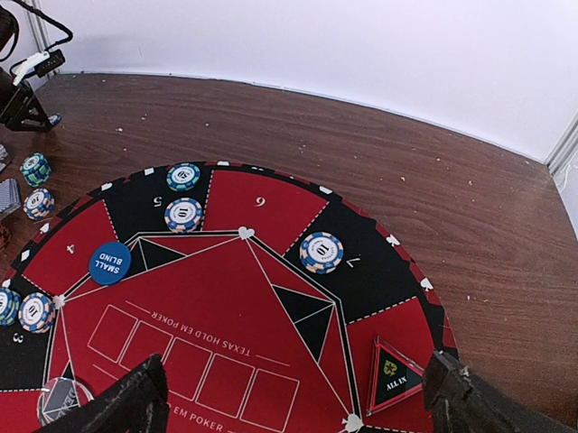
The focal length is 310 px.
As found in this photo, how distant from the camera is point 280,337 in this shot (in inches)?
9.53

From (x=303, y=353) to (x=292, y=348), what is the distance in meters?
0.010

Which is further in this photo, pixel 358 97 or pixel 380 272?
pixel 358 97

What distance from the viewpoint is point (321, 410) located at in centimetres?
20.5

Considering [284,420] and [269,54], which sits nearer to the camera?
[284,420]

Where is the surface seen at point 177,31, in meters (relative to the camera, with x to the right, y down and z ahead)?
(-0.215, -0.339, 0.470)

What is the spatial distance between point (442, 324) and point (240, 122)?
0.364 meters

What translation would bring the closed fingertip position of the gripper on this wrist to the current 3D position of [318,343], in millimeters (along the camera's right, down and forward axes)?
(19, 54, 149)

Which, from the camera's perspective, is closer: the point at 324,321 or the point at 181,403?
the point at 181,403

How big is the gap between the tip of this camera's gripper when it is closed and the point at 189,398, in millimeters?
165

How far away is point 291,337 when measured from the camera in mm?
243

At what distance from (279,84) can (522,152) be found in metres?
0.496

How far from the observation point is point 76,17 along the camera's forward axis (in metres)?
0.454

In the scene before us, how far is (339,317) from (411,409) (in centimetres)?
10.5

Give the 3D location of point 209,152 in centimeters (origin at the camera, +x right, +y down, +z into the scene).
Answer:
(-10.8, -8.0, 37.9)

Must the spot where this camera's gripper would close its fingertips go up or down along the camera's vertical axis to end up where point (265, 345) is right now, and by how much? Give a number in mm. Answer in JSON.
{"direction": "down", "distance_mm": 53}

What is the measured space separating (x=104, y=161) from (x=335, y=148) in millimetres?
317

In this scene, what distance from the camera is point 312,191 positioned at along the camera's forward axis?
347mm

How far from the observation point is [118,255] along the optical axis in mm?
270

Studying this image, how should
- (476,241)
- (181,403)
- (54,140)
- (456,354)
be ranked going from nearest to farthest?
(181,403)
(456,354)
(476,241)
(54,140)

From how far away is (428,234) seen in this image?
325 millimetres

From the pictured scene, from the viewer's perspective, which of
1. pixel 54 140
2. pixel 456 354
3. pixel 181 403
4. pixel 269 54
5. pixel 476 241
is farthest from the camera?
pixel 269 54

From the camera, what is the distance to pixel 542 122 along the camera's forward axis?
1.409ft

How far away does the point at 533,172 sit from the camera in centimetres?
43.2

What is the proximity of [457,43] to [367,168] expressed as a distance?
0.270 meters

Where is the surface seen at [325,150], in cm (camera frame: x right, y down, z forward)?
(4.3, -8.5, 39.8)

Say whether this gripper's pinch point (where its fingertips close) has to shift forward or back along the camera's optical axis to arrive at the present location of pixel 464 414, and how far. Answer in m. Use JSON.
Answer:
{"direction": "back", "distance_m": 0.026}
